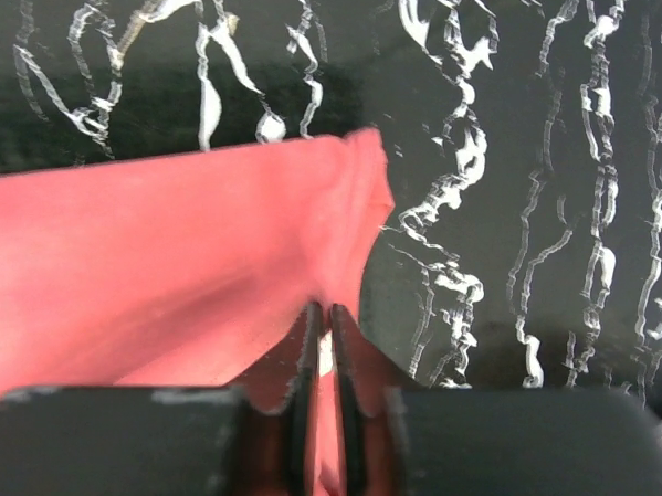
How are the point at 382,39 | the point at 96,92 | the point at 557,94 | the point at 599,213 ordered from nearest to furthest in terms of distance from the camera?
the point at 96,92, the point at 382,39, the point at 557,94, the point at 599,213

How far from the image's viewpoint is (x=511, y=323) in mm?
259

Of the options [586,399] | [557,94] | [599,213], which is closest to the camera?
[586,399]

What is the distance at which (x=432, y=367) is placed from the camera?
0.247 metres

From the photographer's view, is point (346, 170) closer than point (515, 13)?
Yes

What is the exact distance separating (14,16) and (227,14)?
77 millimetres

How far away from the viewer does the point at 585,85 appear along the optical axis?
9.50 inches

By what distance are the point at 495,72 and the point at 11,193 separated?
226mm

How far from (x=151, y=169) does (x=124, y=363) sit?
0.268 ft

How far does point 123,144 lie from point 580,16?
239mm

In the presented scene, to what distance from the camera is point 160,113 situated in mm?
180

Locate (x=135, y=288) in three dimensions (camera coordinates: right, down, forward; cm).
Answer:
(-8.0, 1.7, 17.5)

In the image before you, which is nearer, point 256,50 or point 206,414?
point 206,414

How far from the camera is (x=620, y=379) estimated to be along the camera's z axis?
0.299 m

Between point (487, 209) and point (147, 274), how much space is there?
175 millimetres

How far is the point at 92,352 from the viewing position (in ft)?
0.572

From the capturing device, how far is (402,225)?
0.224 meters

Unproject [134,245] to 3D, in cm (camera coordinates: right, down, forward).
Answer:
(-7.9, -0.1, 17.3)

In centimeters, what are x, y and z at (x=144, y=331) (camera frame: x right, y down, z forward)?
(-7.8, 3.5, 17.8)

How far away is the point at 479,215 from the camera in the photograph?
0.778 feet

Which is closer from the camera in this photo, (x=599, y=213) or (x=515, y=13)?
(x=515, y=13)

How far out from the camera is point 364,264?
218 mm

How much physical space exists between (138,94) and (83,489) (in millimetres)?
178
